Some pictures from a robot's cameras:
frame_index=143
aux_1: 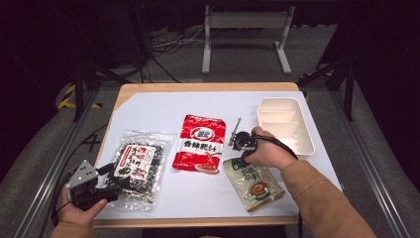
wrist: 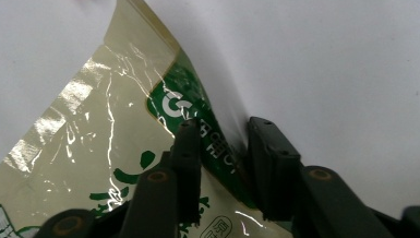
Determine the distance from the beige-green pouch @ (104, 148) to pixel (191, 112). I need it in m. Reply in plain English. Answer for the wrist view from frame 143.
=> Straight-line distance, the beige-green pouch @ (104, 148) to pixel (191, 112): 0.047 m.
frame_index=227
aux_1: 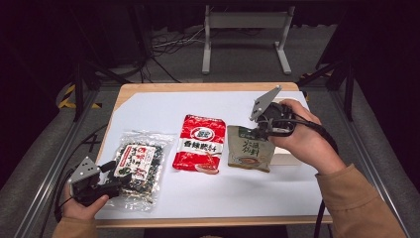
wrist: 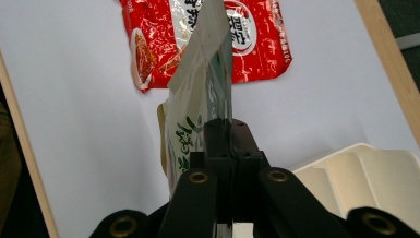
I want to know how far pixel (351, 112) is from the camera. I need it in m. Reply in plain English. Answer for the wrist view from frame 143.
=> The estimated depth of pixel (351, 112) from the camera is 0.108 m.
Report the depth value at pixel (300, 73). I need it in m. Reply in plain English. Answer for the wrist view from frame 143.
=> Measured from the camera, pixel (300, 73) is 0.105 m away.
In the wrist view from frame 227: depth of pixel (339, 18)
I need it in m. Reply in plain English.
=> Pixel (339, 18) appears at a camera distance of 0.385 m.
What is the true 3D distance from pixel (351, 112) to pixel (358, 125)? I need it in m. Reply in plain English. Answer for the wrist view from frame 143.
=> In the real scene, pixel (351, 112) and pixel (358, 125) are separated by 0.006 m, point to point.
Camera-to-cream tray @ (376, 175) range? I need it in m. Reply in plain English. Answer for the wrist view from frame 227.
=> The cream tray @ (376, 175) appears at a camera distance of 0.296 m.
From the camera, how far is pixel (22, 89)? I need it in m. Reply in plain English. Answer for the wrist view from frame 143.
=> The camera is separated from pixel (22, 89) by 0.107 m.
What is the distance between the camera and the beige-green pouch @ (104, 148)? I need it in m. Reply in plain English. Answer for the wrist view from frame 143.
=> Looking through the camera, the beige-green pouch @ (104, 148) is about 0.108 m away.
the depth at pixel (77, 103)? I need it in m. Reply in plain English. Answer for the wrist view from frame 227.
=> Pixel (77, 103) sits 0.271 m from the camera.
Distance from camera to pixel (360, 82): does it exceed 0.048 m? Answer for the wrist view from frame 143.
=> Yep.
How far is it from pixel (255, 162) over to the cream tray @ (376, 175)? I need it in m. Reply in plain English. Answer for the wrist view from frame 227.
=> Pixel (255, 162) and the cream tray @ (376, 175) are 0.293 m apart.
